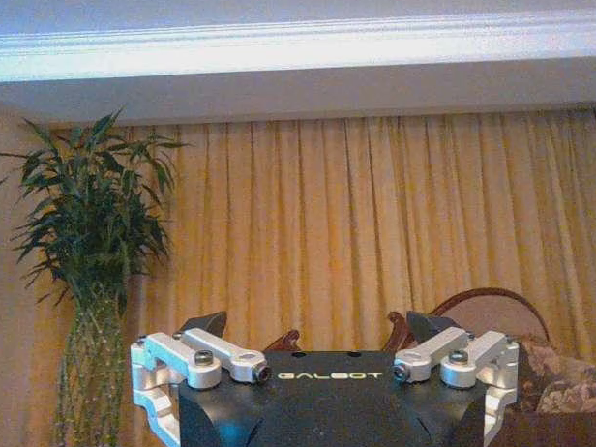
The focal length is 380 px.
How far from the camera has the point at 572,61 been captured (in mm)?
2032

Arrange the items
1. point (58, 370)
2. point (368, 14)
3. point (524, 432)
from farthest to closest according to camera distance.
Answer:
point (58, 370) > point (368, 14) > point (524, 432)

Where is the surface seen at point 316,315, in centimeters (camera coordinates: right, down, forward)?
(12.8, 62.5, 256.4)

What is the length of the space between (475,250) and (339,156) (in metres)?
1.162

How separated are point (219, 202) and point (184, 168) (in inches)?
14.36

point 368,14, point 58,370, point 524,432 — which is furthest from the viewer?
point 58,370

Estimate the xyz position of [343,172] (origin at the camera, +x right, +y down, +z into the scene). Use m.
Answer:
(0.329, -0.363, 2.735)

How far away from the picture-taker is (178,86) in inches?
85.64

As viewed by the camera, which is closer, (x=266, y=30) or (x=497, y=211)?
(x=266, y=30)

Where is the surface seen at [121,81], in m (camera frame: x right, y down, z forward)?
(-0.966, -0.776, 2.089)

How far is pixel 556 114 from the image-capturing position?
9.249ft

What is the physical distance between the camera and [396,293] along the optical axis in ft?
8.319

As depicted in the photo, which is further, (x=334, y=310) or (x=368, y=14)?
(x=334, y=310)

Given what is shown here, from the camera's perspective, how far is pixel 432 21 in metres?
2.001

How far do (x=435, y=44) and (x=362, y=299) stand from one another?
1583 mm

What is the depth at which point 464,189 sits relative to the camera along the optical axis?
2.723m

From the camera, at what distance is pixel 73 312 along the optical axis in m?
2.517

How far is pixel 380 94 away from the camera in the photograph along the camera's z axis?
237.4 centimetres

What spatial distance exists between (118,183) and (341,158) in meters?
1.477

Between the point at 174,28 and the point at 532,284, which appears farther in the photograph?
the point at 532,284

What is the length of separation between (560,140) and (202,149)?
262.4 cm

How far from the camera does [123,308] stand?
2129mm

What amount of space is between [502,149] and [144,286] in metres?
2.735
